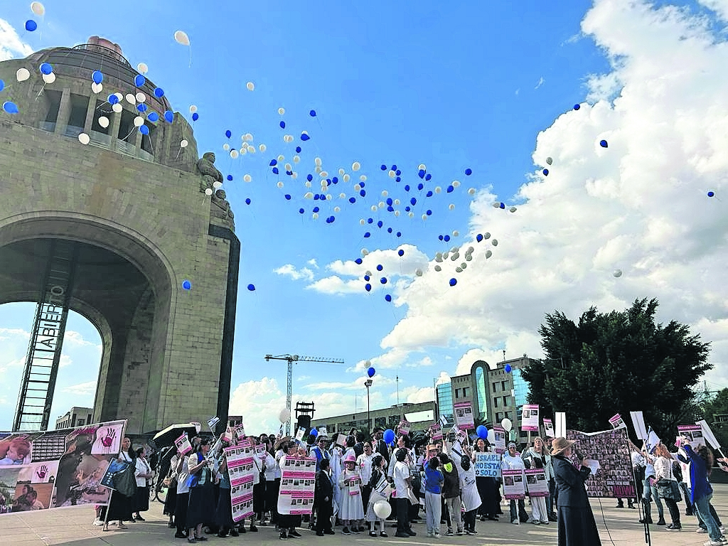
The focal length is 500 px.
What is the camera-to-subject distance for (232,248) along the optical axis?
2450 centimetres

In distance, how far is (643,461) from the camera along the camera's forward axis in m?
11.9

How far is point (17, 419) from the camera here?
79.8ft

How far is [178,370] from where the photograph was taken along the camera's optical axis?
20562 millimetres

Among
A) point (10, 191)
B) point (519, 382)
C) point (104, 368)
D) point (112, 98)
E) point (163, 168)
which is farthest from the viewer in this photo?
point (519, 382)

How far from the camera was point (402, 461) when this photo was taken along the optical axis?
10.1 m

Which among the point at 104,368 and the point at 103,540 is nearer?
the point at 103,540

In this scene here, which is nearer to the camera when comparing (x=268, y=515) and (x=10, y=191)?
(x=268, y=515)

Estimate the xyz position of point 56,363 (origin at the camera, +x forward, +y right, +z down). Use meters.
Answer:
(25.94, -15.83, 4.67)

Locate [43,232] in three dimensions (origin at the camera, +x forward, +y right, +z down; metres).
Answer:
(21.08, -13.40, -1.68)

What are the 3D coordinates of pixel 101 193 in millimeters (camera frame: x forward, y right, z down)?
(21078, -10992, -3347)

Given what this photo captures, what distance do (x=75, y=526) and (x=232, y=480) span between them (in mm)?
3900

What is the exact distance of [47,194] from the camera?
20.0 m

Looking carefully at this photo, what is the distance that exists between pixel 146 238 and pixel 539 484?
59.0 feet

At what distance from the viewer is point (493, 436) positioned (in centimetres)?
1320

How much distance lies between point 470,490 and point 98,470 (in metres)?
7.46

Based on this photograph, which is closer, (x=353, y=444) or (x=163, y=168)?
(x=353, y=444)

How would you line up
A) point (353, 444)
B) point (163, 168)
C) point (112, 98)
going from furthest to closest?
point (163, 168), point (112, 98), point (353, 444)

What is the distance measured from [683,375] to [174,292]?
23.1m

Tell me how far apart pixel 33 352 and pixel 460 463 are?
24164mm

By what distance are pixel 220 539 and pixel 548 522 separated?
720 centimetres

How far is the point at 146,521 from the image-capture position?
37.4 ft

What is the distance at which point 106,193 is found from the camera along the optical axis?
2120 centimetres
